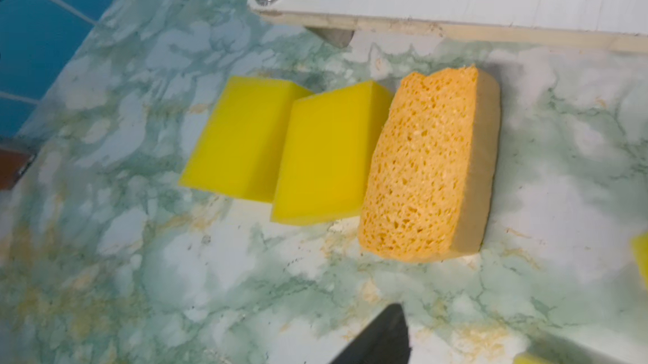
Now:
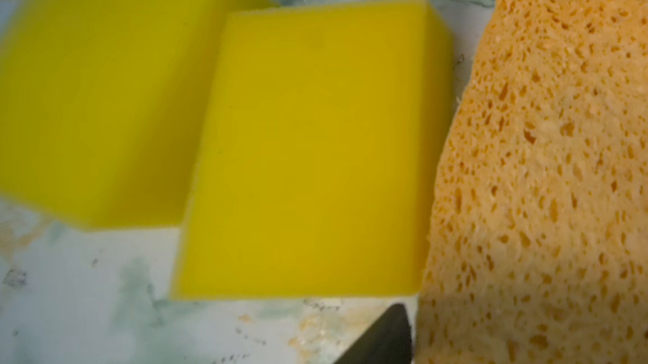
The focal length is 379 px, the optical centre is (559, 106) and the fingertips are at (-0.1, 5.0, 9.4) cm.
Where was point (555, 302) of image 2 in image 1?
[413, 204]
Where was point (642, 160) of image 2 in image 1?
[451, 141]
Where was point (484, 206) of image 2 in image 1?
[389, 169]
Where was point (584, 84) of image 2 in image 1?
[432, 113]
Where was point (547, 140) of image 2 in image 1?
[416, 138]
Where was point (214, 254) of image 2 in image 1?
[286, 201]
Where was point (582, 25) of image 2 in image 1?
[434, 87]
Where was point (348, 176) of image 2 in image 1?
[339, 164]
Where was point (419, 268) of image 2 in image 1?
[363, 196]
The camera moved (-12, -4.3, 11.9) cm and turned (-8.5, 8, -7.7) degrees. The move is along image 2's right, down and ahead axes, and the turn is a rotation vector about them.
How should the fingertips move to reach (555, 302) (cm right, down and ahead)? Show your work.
Same point in image 1: (413, 204)
Lens distortion: small
Corrected for the turn = (413, 204) rotated by (8.5, -8, 7.7) degrees = (344, 126)
Parallax in x = 344 - 555 = -211 px
Pixels from centre = 344 - 559 = -215 px
Depth = (focal length * move right - pixels from centre * move ahead) / parallax = (379 * (-12) - (-215) * 11.9) / (-211) = (-4548 - (-2558.5)) / (-211) = -1989.5 / (-211) = 9.4 cm
Right of the camera ≈ -0.1 cm
Down from the camera ≈ 4.6 cm
From the fingertips = (right, down, depth) - fingertips = (-0.1, 4.6, 9.4) - (-0.1, 5.0, 9.4) = (0.0, -0.4, 0.0) cm
Would the fingertips close on that exact spot? yes
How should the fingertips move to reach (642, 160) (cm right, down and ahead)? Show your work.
Same point in image 1: (451, 141)
Lens distortion: small
Corrected for the turn = (451, 141) rotated by (8.5, -8, 7.7) degrees = (391, 66)
Parallax in x = 391 - 642 = -251 px
Pixels from centre = 391 - 559 = -168 px
Depth = (focal length * move right - pixels from centre * move ahead) / parallax = (379 * (-12) - (-168) * 11.9) / (-251) = (-4548 - (-1999.2)) / (-251) = -2548.8 / (-251) = 10.2 cm
Right of the camera = (x - centre x) * depth / focal length = (642 - 559) * 10.2 / 379 = 2.2 cm
Down from the camera = (y - centre y) * depth / focal length = (160 - 106) * 10.2 / 379 = 1.5 cm
From the fingertips = (right, down, depth) - fingertips = (2.2, 1.5, 10.2) - (-0.1, 5.0, 9.4) = (2.3, -3.5, 0.8) cm
Would the fingertips close on that exact spot? no
